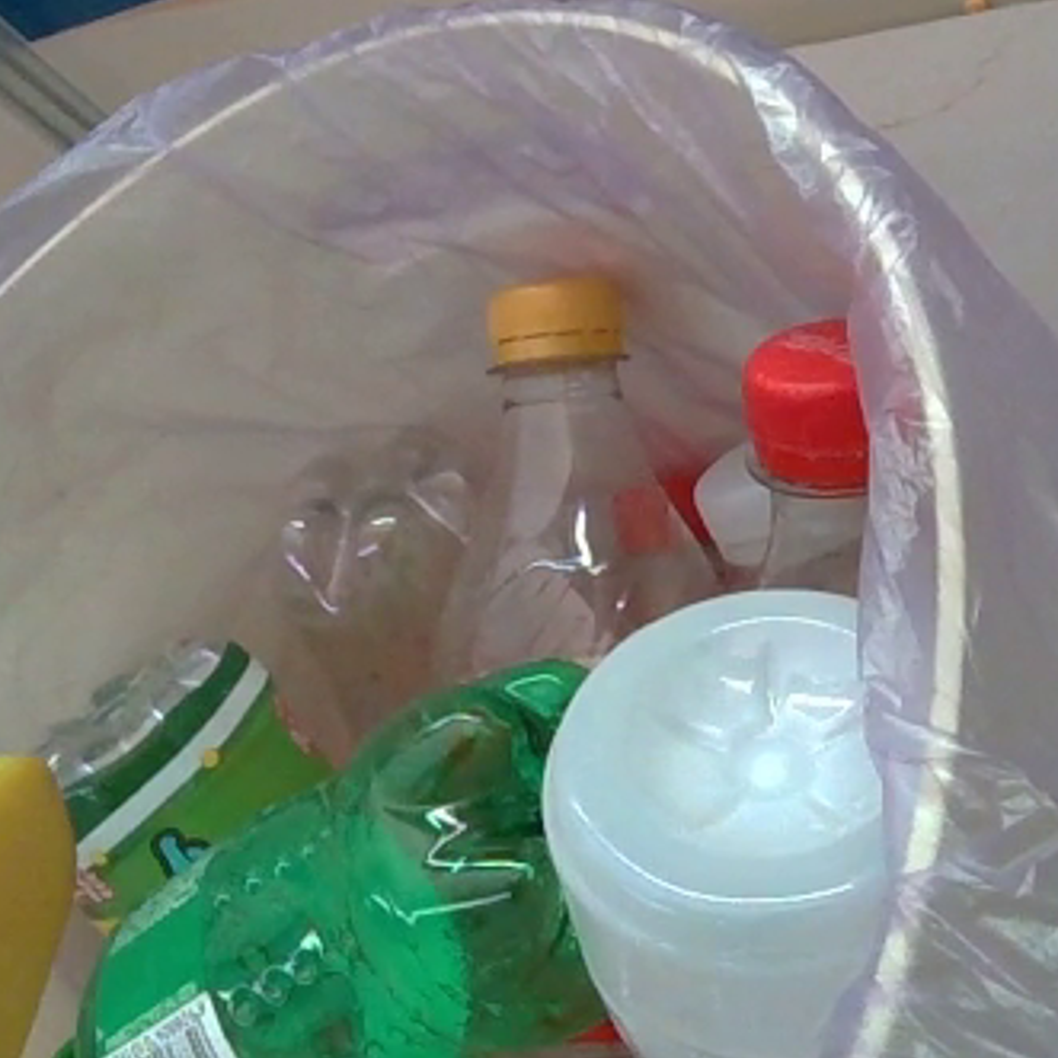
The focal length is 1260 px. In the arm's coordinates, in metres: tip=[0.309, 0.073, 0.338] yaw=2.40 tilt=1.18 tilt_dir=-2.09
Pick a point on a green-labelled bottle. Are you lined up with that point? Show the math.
Green-labelled bottle: at (369, 947)
Going straight down, the gripper lands at: (835, 920)
Offset right in the picture ≈ -0.098 m
Offset up in the picture ≈ 0.018 m (as if seen from straight overhead; perspective puts the point's pixel below the landing spot)
Picture right, in the arm's axes = (cos(yaw), sin(yaw)) = (cos(2.40), sin(2.40)) = (-0.737, 0.675)
Picture up, in the arm's axes = (-sin(yaw), cos(yaw)) = (-0.675, -0.737)
Move = offset right × picture right + offset up × picture up = -0.098 × (-0.737, 0.675) + 0.018 × (-0.675, -0.737) = (0.060, -0.079) m
New position = tip + move = (0.309, 0.073) + (0.060, -0.079) = (0.369, -0.006) m
Distance to move = √(0.060² + (-0.079)²) = 0.099 m
Lined up (within 0.02 m)? 0.099 ≥ 0.02, so no
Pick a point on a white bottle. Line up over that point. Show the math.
White bottle: at (711, 781)
Going straight down, the gripper lands at: (835, 920)
Offset right in the picture ≈ -0.020 m
Offset up in the picture ≈ 0.021 m
Picture right, in the arm's axes = (cos(yaw), sin(yaw)) = (cos(2.40), sin(2.40)) = (-0.737, 0.675)
Picture up, in the arm's axes = (-sin(yaw), cos(yaw)) = (-0.675, -0.737)
Move = offset right × picture right + offset up × picture up = -0.020 × (-0.737, 0.675) + 0.021 × (-0.675, -0.737) = (0.001, -0.029) m
New position = tip + move = (0.309, 0.073) + (0.001, -0.029) = (0.310, 0.044) m
Distance to move = √(0.001² + (-0.029)²) = 0.029 m
Lined up before moving (within 0.02 m)? 0.029 ≥ 0.02, so no
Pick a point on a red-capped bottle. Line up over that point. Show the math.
Red-capped bottle: at (803, 407)
Going straight down, the gripper lands at: (835, 920)
Offset right in the picture ≈ -0.013 m
Offset up in the picture ≈ 0.087 m
Picture right, in the arm's axes = (cos(yaw), sin(yaw)) = (cos(2.40), sin(2.40)) = (-0.737, 0.675)
Picture up, in the arm's axes = (-sin(yaw), cos(yaw)) = (-0.675, -0.737)
Move = offset right × picture right + offset up × picture up = -0.013 × (-0.737, 0.675) + 0.087 × (-0.675, -0.737) = (-0.049, -0.073) m
New position = tip + move = (0.309, 0.073) + (-0.049, -0.073) = (0.260, 0.000) m
Distance to move = √((-0.049)² + (-0.073)²) = 0.088 m
Lined up before moving (within 0.02 m)? 0.088 ≥ 0.02, so no
